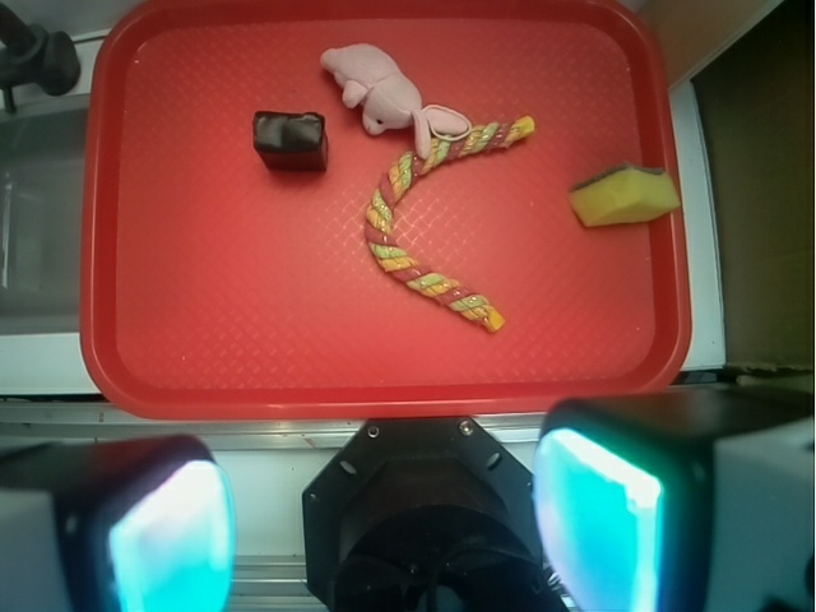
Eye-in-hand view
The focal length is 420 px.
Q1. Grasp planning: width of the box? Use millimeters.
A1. About 42 mm.

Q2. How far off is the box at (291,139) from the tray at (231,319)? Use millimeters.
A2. Estimated: 122 mm.

